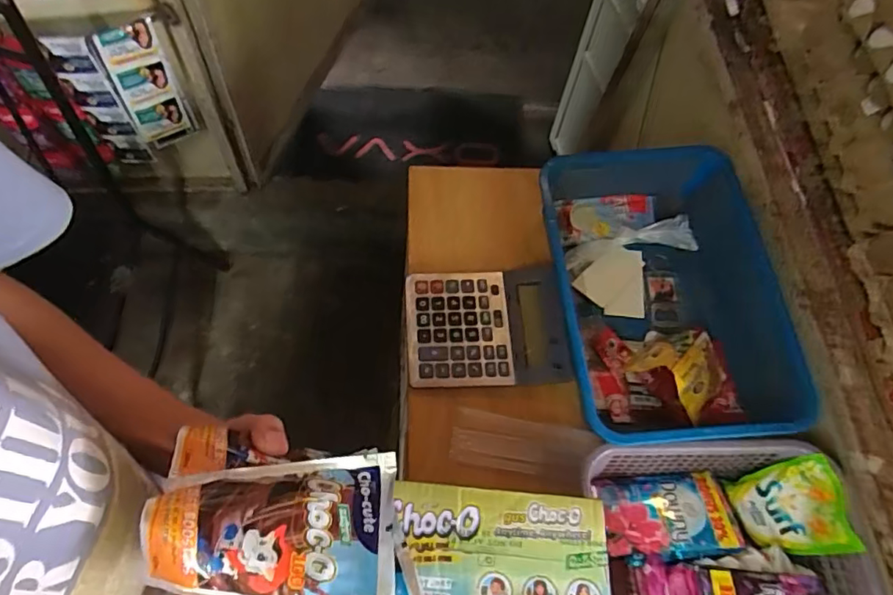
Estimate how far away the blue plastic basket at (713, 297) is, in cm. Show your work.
Edge pixels: (650, 148), (709, 440)
Real size ≈ 35.9 cm
Size in pixels = √((709 − 650)² + (440 − 148)²) = 298 px
Focal length ≈ 540 px
Distance from the camera = focal length × real size ÷ size in pixels = 540 × 35.9 ÷ 298 = 65.1 cm
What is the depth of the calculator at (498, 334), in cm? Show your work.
Edge pixels: (404, 326), (564, 327)
Real size ≈ 19.5 cm
Size in pixels = √((564 − 404)² + (327 − 326)²) = 160 px
Distance from the camera = focal length × real size ÷ size in pixels = 540 × 19.5 ÷ 160 = 65.8 cm
